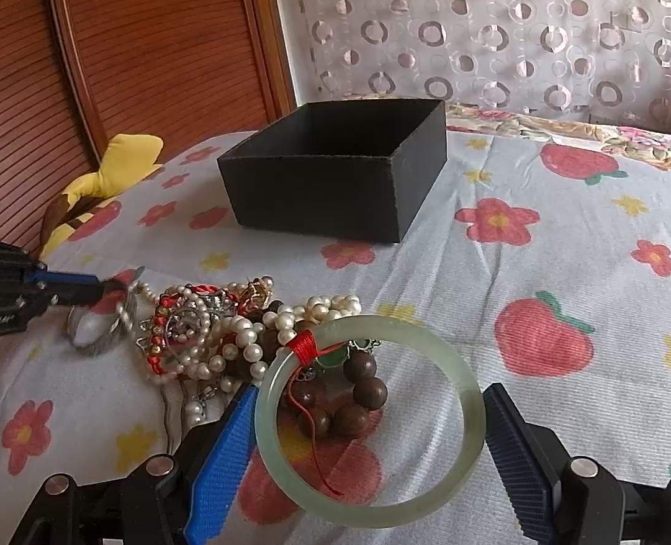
**Question:** How far is the spot at pixel (389,47) to the spot at pixel (383,184)? Answer in cm.
**Answer:** ~204.8 centimeters

**Question:** Estimate depth: the spot at pixel (386,516). Answer in cm.
**Answer:** ~8.9 centimeters

**Question:** Is the spot at pixel (389,47) less than 93 centimeters from the camera?
**Answer:** nope

**Question:** Estimate the distance from the camera to the spot at pixel (611,208). Answer in cm.
**Answer:** ~22.0 centimeters

**Question:** Let me check the distance from the spot at pixel (649,289) to the spot at pixel (611,208). Answer in cm.
**Answer:** ~8.9 centimeters

